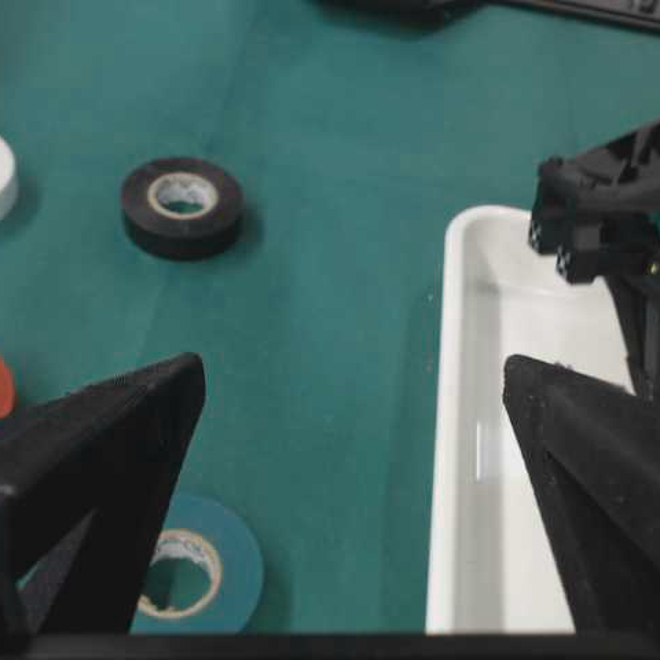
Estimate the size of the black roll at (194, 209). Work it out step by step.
Real size ~ 6.3 cm
Endpoints: (123, 209), (242, 209)
Apparent size = 242 - 123 = 119 px
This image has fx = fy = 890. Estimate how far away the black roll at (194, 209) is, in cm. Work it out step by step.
Distance = focal length * real size / apparent size = 890 * 6.3 / 119 = 47.1 cm
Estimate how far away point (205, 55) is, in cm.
60.4
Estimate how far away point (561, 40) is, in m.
0.701
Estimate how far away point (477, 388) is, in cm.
45.2
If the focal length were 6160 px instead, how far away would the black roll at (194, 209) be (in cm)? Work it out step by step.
Distance = focal length * real size / apparent size = 6160 * 6.3 / 119 = 326.1 cm
